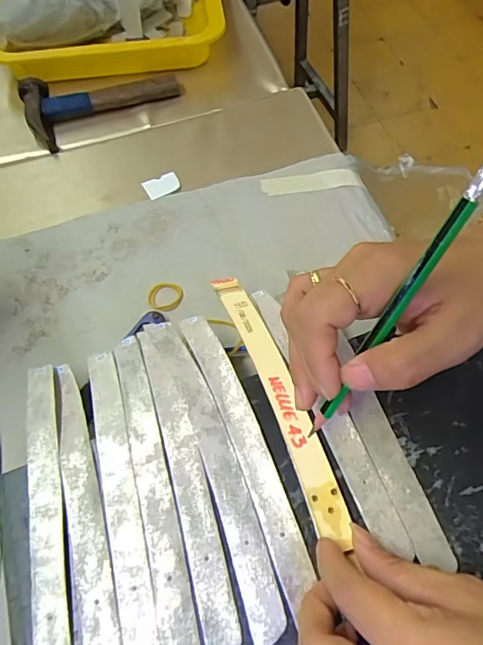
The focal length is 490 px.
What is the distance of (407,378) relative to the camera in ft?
0.673

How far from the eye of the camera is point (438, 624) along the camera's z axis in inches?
7.37

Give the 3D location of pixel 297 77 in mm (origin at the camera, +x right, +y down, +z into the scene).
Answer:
(170, -737, 1456)

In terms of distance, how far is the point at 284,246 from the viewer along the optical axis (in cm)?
41.3

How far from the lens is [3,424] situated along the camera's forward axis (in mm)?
346

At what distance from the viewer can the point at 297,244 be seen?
1.352 ft

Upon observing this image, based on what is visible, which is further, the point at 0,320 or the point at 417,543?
the point at 0,320

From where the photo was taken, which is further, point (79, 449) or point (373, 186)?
point (373, 186)

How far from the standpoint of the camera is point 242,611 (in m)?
0.250

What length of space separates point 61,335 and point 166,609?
0.692 ft

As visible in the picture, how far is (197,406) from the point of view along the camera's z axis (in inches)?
11.69

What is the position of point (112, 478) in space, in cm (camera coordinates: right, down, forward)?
(-7.2, 8.7, 27.9)

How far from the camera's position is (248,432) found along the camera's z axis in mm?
287

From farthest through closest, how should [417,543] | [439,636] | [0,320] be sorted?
[0,320], [417,543], [439,636]

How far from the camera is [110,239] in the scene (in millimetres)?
419

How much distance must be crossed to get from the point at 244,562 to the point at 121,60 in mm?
490

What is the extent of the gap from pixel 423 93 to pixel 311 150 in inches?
53.41

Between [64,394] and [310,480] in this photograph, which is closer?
[310,480]

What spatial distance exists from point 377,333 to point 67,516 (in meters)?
0.192

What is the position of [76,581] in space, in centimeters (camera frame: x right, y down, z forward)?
(-8.4, 13.2, 25.7)

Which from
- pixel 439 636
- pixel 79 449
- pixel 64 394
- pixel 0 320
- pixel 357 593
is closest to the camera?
pixel 439 636

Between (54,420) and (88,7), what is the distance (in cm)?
45.7

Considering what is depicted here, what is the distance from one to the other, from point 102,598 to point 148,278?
0.227 meters
